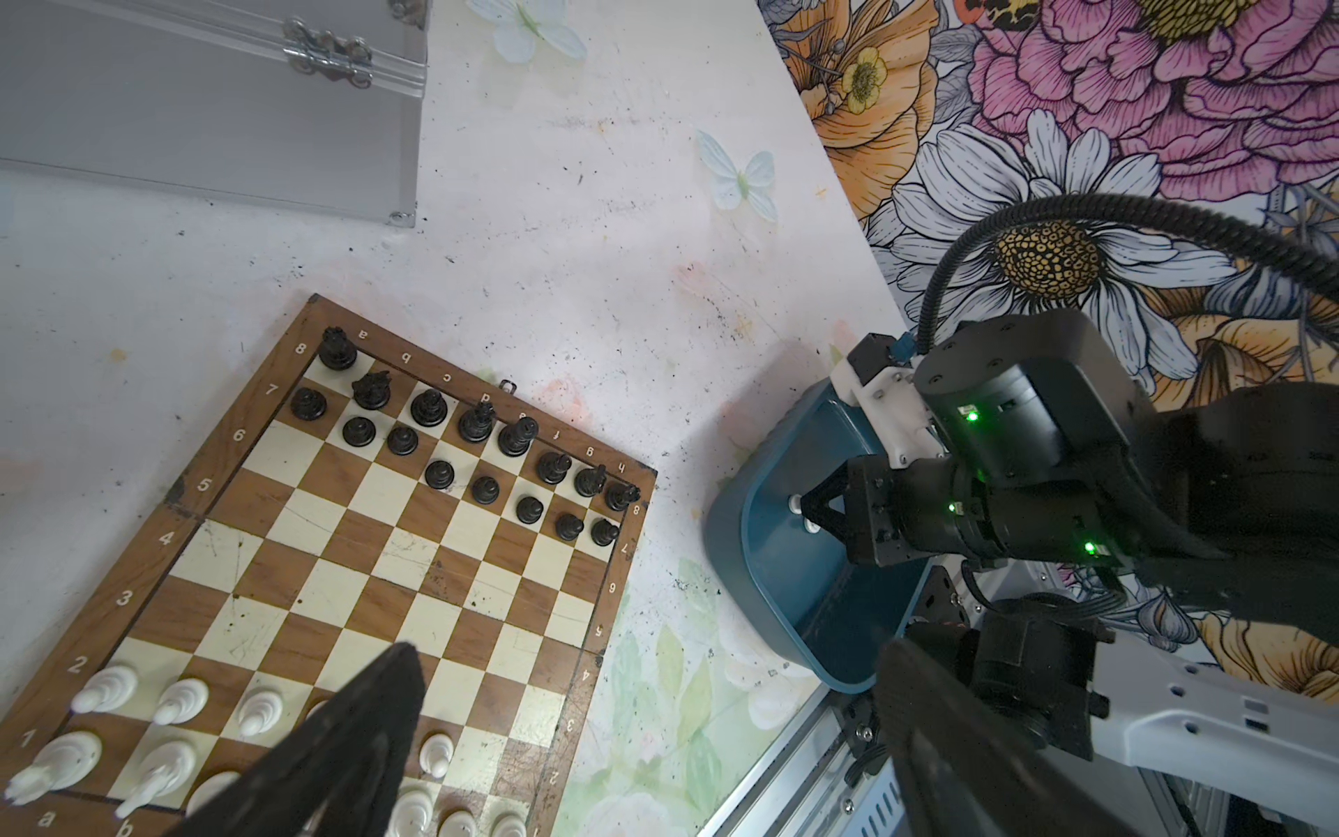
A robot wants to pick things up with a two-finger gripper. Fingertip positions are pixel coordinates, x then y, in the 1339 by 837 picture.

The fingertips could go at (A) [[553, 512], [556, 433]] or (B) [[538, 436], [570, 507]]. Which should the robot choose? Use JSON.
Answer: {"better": "A", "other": "blocked"}

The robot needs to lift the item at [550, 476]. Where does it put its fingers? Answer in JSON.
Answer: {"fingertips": [[535, 455], [570, 486]]}

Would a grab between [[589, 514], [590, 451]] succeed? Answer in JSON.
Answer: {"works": true}

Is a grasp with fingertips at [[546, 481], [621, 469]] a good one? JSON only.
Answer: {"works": false, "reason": "blocked"}

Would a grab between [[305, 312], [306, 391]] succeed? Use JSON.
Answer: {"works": false, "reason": "slips"}

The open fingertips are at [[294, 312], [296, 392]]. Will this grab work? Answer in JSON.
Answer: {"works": false, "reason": "misses"}

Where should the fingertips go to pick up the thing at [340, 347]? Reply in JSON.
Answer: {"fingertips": [[286, 340], [384, 359]]}

